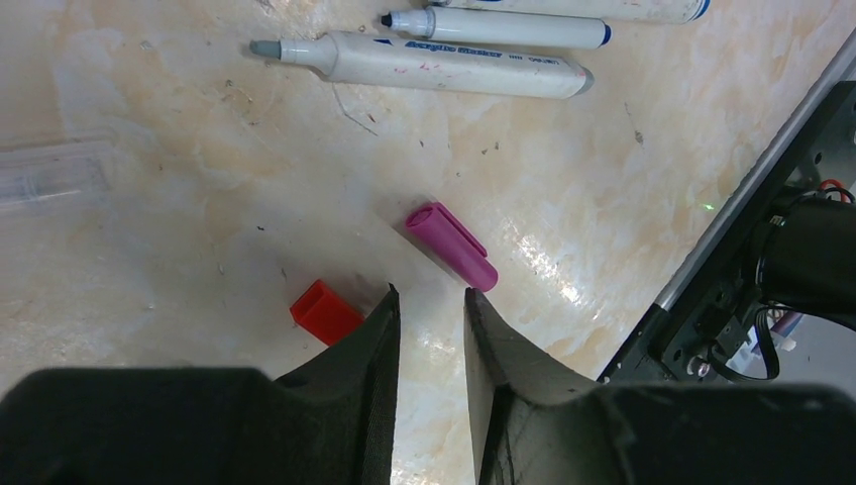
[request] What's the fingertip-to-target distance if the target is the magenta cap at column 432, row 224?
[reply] around 27 millimetres
